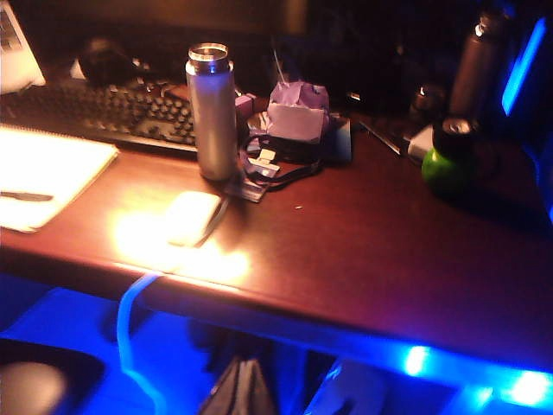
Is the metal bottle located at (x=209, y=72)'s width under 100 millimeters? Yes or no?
Yes.

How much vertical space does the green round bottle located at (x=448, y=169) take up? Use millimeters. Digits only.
109

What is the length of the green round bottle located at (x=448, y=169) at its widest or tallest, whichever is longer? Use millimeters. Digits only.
123

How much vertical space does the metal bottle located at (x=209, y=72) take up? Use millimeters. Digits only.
196

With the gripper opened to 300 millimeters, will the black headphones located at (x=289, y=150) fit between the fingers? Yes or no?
Yes.

